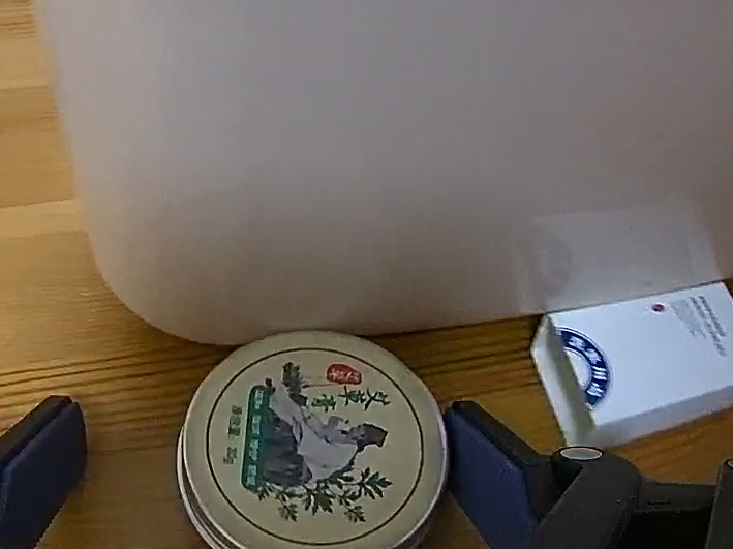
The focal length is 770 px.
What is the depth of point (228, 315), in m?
0.152
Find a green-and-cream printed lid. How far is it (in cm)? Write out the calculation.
Position in the image: (313, 456)
Endpoints: (179, 460), (446, 460)
Size in pixels = 446 - 179 = 267 px
True size ≈ 4.8 cm
Depth = focal length * true size / size in pixels = 770 * 4.8 / 267 = 13.8 cm
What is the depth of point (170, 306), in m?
0.153
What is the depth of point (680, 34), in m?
0.095
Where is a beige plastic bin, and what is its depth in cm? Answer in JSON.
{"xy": [365, 87], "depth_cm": 10.0}
